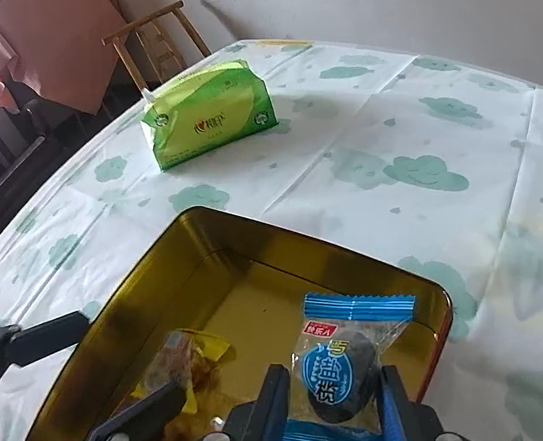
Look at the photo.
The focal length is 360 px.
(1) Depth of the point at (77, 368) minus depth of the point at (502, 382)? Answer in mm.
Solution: ~31 millimetres
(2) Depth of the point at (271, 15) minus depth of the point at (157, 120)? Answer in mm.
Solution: ~939 millimetres
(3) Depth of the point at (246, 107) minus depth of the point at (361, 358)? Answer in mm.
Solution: ~239 millimetres
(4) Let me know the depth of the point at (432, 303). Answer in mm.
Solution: ~154 millimetres
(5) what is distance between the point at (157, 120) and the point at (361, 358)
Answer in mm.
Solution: ~326 millimetres
